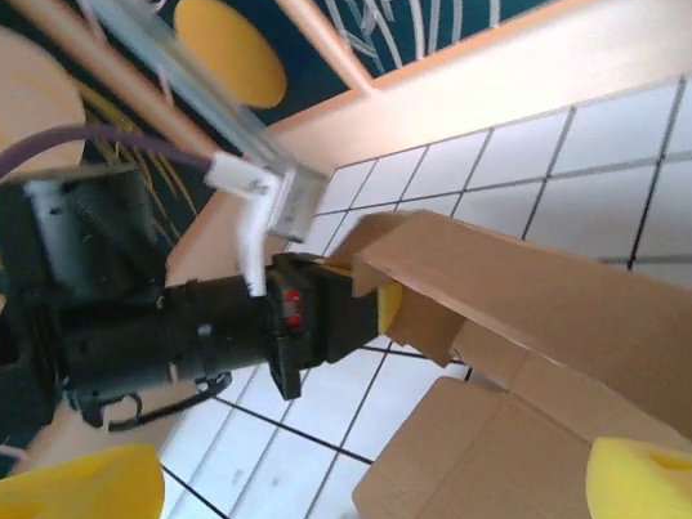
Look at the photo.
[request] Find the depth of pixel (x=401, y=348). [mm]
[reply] I'd estimate 470mm.
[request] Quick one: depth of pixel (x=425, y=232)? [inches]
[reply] 9.9in, roughly.
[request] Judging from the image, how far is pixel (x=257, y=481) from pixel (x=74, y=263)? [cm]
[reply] Just about 32.7cm.
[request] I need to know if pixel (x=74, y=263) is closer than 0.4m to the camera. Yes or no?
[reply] Yes.
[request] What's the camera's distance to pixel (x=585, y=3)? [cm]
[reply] The depth is 43.2cm.
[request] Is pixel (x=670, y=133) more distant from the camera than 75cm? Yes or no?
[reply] No.
